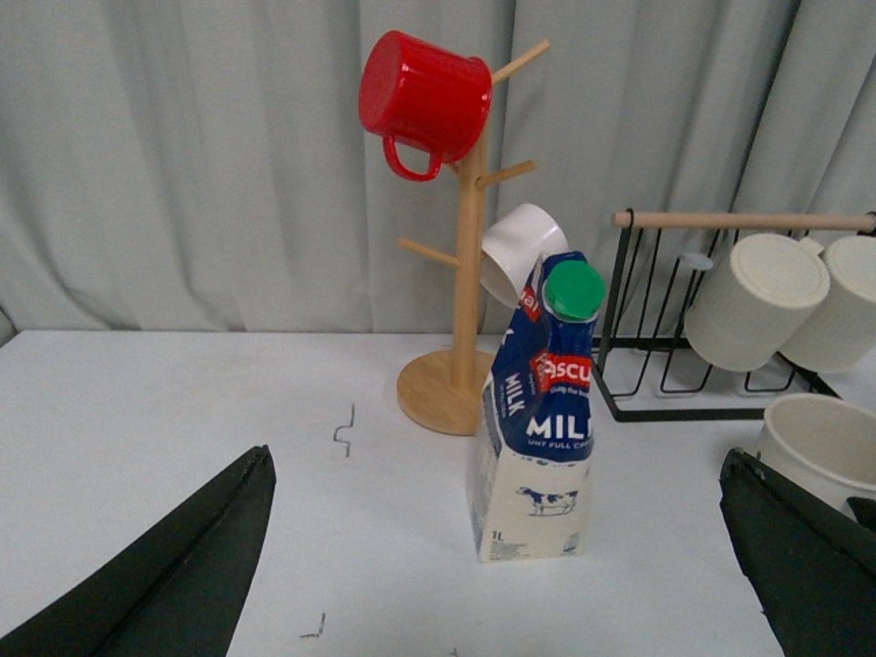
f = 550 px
Is the cap at pixel (576, 286) more likely than the cup to fit entirely within the robot hand?
Answer: yes
If a gripper is opened to exactly fit the cup and then used on the cap at pixel (576, 286), would the opening be too narrow or too wide?
Answer: too wide
Suppose the picture is drawn on a screen starting at its bottom row. Which shows up first, the cap at pixel (576, 286) or the cup?
Answer: the cap
To push the cap at pixel (576, 286) closer to the cup, which way in the camera image should the gripper shove it, left or right?
Answer: left
